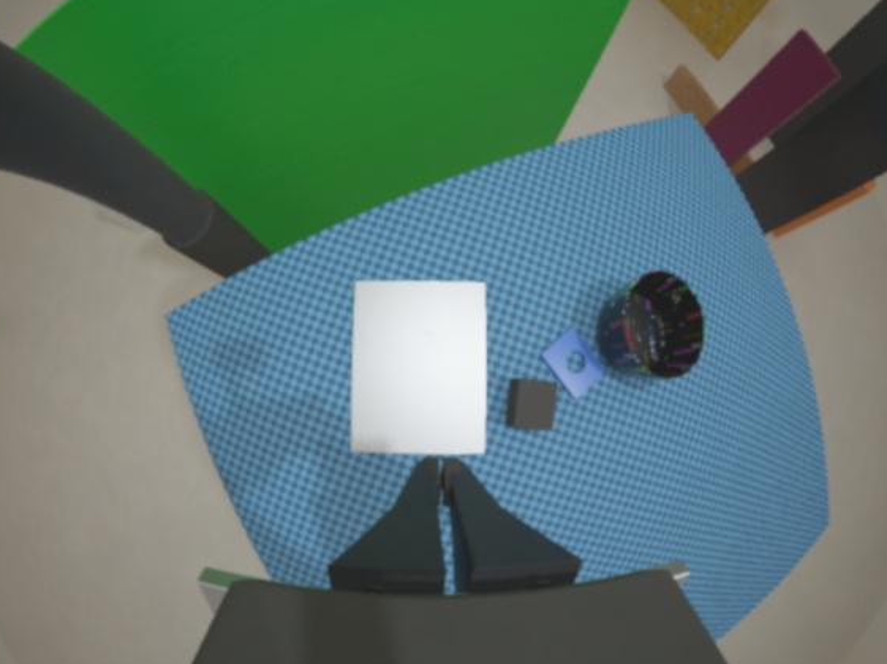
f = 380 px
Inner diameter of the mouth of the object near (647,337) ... 116 millimetres
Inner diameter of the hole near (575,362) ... 26 millimetres
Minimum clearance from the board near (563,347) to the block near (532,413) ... 14 millimetres
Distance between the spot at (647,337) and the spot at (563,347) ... 123 millimetres
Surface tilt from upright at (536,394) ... 90 degrees
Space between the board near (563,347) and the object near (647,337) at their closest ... 10 millimetres
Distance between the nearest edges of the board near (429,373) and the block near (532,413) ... 24 millimetres
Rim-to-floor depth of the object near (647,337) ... 76 millimetres
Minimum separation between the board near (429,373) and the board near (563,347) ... 64 millimetres
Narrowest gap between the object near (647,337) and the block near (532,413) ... 75 millimetres
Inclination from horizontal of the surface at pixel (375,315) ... 0 degrees
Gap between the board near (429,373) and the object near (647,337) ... 137 millimetres
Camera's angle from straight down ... 9 degrees
